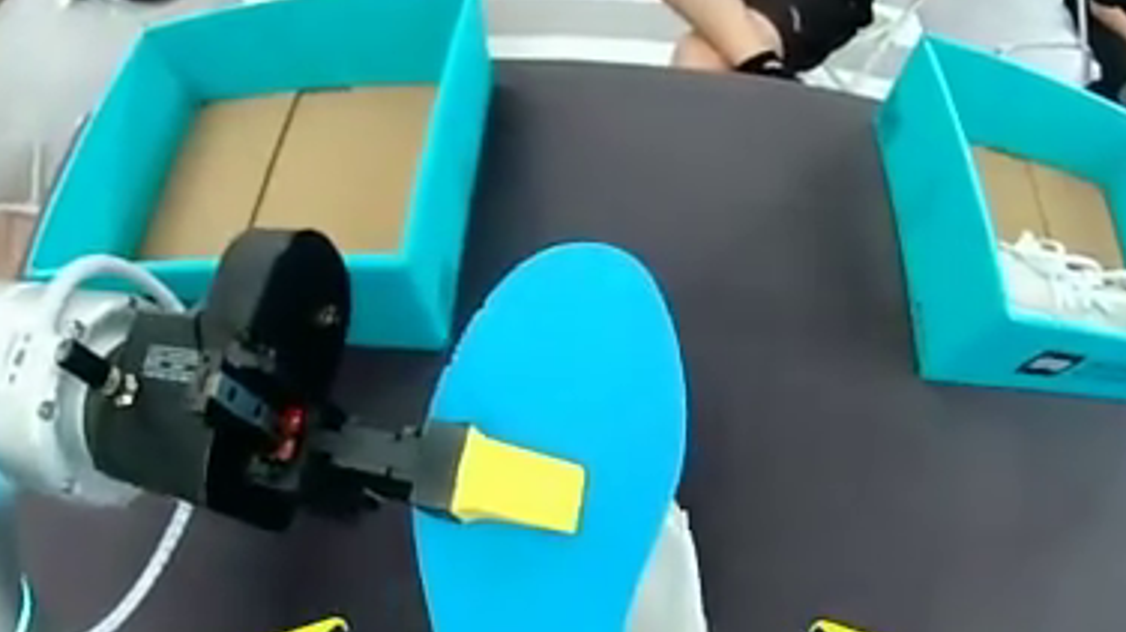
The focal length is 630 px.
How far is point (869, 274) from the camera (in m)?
0.531
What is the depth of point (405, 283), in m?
0.392
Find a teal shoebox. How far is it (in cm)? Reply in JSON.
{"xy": [318, 109], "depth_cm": 56.8}
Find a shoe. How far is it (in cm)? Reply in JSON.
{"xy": [1046, 280], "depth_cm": 44.4}
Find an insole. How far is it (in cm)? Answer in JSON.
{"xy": [567, 369], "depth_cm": 22.2}
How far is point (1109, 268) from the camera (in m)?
0.541
